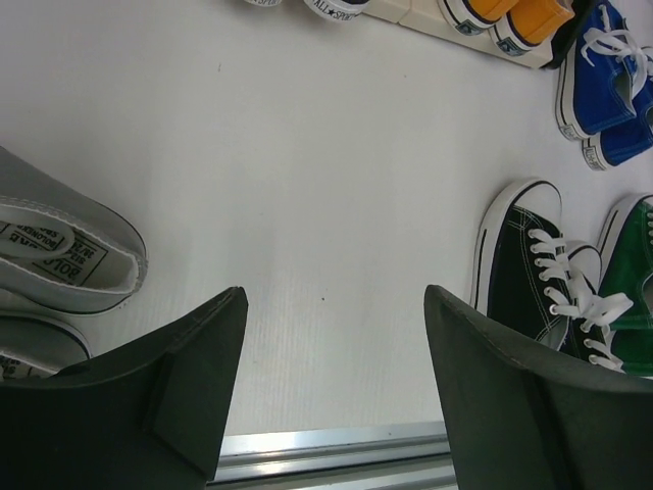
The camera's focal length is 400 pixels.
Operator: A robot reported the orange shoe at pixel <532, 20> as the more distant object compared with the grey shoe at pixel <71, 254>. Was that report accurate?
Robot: yes
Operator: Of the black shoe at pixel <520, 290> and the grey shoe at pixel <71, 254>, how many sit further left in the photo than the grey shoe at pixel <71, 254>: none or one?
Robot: none
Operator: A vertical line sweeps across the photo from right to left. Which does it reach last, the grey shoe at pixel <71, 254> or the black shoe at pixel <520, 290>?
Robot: the grey shoe
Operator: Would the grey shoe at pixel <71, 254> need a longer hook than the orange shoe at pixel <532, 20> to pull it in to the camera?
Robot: no
